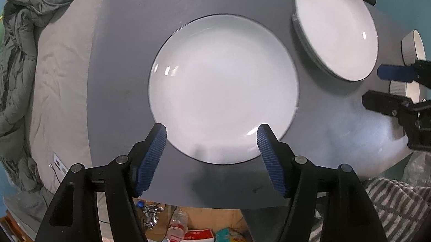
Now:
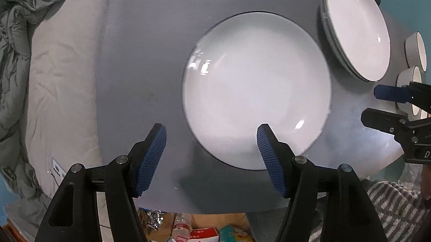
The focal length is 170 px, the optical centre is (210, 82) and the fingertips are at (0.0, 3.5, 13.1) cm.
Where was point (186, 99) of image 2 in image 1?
[152, 99]
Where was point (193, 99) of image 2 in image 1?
[158, 98]
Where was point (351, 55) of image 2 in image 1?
[329, 54]
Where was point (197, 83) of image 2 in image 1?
[162, 84]
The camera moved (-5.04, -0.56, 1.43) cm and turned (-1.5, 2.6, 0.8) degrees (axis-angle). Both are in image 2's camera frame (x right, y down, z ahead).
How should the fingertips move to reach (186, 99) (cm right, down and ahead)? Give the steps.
Same point in image 1: (152, 99)
Lens distortion: too large to triangulate
Depth by eye: about 16.1 cm
Right of the camera = (x - centre x) * depth / focal length = (186 - 210) * 16.1 / 170 = -2.3 cm
Down from the camera = (y - centre y) * depth / focal length = (99 - 82) * 16.1 / 170 = 1.6 cm
From the fingertips = (right, down, depth) - fingertips = (-2.3, 1.6, 16.1) - (0.0, 3.5, 13.1) = (-2.3, -1.9, 3.0) cm
Between the fingers? no
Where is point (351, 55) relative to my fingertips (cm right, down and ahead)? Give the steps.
Same point in image 1: (329, 54)
Lens distortion: too large to triangulate
Depth by eye: about 18.3 cm
Right of the camera: about 20.7 cm
Down from the camera: about -4.1 cm
From the fingertips = (right, down, depth) - fingertips = (20.7, -4.1, 18.3) - (0.0, 3.5, 13.1) = (20.7, -7.6, 5.2) cm
Between the fingers? no
